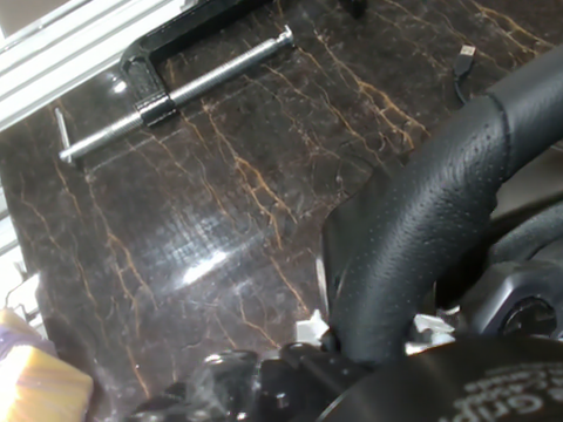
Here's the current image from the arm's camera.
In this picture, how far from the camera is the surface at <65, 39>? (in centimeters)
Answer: 69.0
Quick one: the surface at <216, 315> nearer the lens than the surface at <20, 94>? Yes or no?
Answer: yes
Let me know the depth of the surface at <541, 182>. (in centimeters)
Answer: 28.3
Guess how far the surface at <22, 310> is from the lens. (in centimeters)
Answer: 50.2
